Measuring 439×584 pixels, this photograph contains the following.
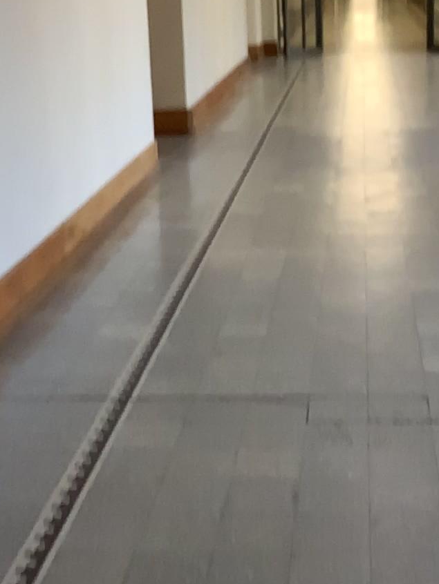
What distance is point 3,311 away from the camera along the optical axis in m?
4.66

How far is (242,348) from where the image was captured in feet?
14.2

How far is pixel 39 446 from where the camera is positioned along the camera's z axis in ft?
11.7

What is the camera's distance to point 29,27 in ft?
16.3

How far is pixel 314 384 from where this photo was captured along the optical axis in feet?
12.9

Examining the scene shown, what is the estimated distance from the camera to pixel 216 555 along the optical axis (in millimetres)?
2880

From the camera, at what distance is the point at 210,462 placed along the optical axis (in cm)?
340

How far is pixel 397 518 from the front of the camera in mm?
2996
